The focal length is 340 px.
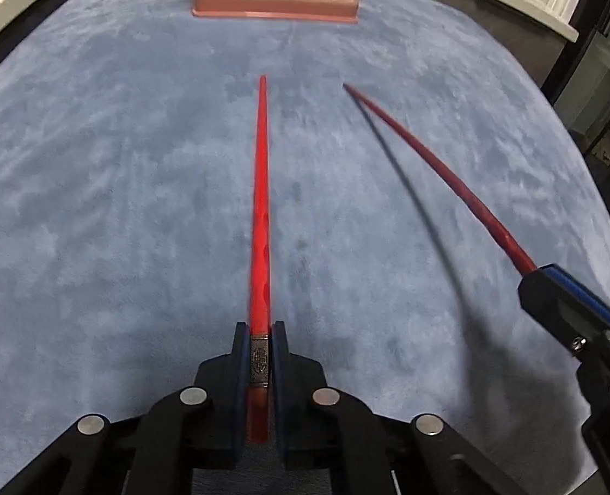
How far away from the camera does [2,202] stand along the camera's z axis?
14.6 centimetres

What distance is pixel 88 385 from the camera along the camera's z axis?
0.386ft

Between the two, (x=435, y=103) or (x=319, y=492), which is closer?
(x=319, y=492)

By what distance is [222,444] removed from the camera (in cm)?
6.6

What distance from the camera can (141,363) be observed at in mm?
128

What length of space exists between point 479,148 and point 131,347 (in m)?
0.28

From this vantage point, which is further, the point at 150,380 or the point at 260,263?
the point at 260,263

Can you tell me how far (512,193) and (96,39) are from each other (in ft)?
1.33

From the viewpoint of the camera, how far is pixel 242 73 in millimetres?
232

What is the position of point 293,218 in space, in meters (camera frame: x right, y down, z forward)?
(-0.006, -0.015, 0.176)

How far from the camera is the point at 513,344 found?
0.17 metres

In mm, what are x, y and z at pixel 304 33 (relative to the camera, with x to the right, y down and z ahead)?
(6, -210, 283)

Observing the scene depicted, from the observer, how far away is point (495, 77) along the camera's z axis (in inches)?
12.72

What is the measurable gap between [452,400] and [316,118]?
0.19 m

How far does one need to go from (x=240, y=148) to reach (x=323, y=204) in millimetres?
61

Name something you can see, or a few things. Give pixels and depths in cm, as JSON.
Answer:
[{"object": "blue-grey mat", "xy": [68, 217], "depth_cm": 15.2}, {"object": "bright red chopstick", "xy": [260, 195], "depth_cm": 17.4}]

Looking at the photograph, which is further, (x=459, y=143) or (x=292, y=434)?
(x=459, y=143)

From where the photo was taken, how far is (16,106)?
0.19m
